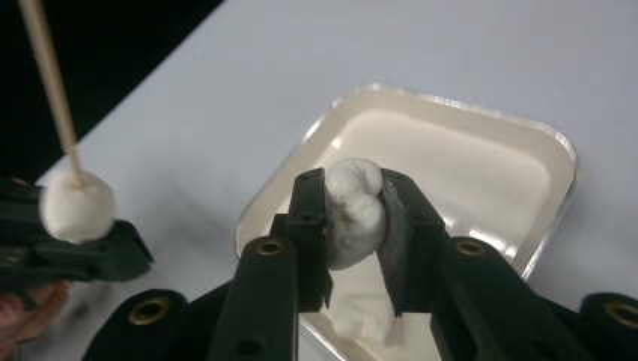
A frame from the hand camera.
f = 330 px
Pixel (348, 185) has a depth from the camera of 90 mm.
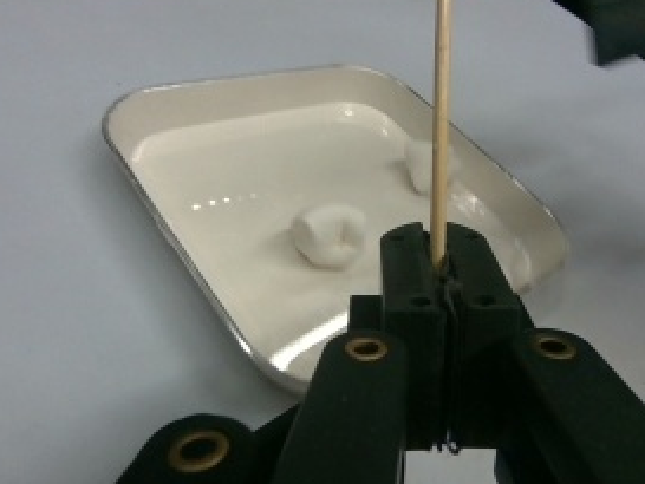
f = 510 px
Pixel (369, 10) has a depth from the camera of 371 mm.
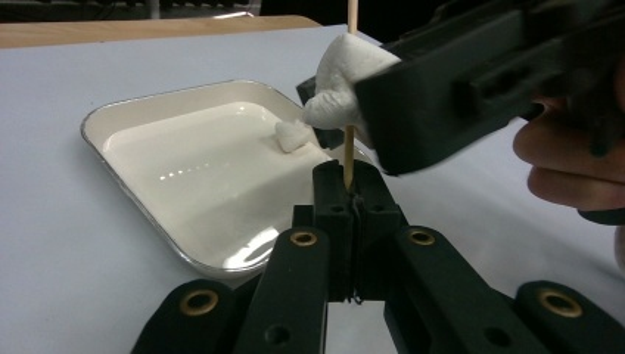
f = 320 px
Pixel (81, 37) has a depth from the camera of 333 mm.
